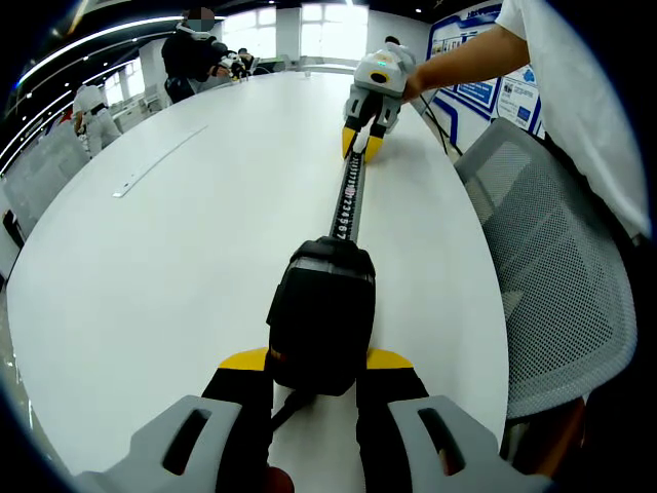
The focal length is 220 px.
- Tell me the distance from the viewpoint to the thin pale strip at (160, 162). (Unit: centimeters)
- 31.9 centimeters.
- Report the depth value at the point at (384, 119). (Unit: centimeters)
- 30.6 centimeters.
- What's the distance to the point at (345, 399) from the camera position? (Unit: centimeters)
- 12.4 centimeters.
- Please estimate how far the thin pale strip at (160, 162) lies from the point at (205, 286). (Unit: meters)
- 0.340 meters.
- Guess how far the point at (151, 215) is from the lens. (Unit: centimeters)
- 22.5 centimeters.
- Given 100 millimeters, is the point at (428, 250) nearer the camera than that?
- Nope.
